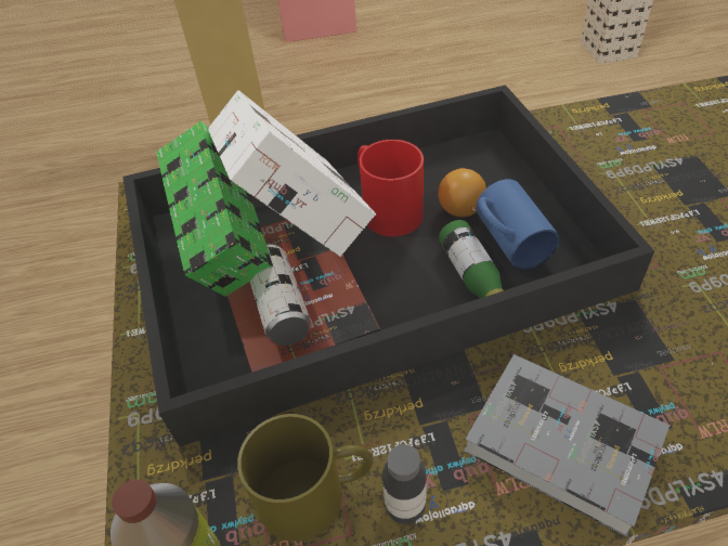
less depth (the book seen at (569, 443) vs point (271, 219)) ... book seen at (569, 443)
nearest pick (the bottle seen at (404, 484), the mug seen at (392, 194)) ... bottle
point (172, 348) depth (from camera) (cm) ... 80.2
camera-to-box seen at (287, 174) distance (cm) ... 67.7
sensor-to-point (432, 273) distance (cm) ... 86.3
